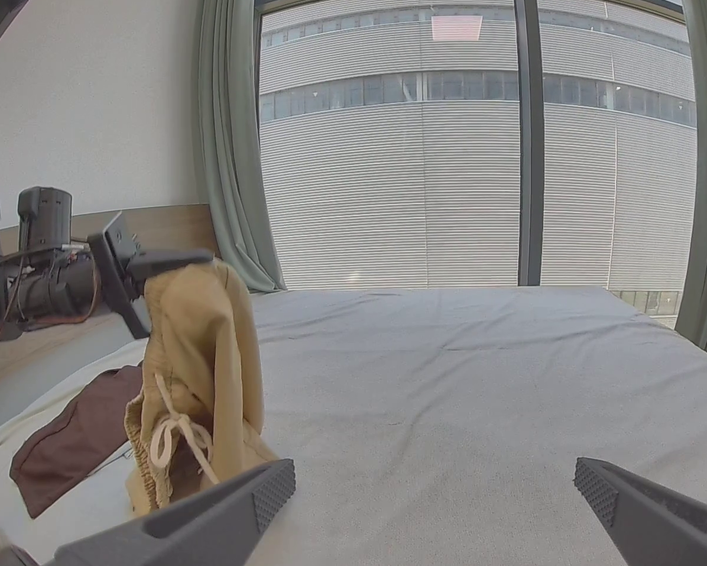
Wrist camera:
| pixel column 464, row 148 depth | 1.4 m |
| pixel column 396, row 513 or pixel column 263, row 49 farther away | Pixel column 263, row 49 |
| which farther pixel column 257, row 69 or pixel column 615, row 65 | Pixel column 257, row 69 |
